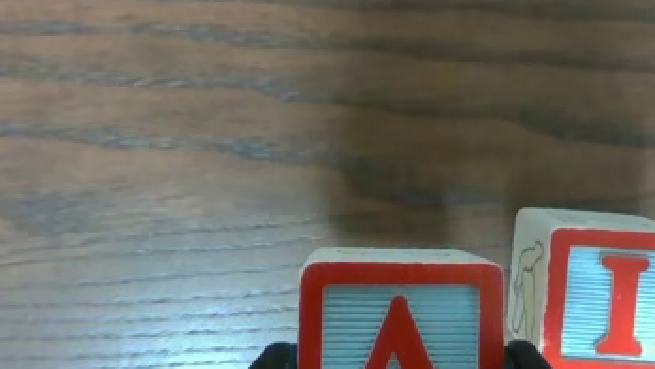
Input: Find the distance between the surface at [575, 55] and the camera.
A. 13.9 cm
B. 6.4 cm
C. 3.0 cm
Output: A. 13.9 cm
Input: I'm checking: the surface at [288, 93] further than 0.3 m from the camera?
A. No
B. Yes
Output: A. No
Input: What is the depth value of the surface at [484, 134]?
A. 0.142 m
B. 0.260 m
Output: A. 0.142 m
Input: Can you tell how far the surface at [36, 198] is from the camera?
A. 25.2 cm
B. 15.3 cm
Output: B. 15.3 cm
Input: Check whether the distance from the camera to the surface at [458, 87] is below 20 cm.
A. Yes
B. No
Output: A. Yes
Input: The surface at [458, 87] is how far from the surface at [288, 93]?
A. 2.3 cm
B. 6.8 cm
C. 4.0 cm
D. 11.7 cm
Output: C. 4.0 cm
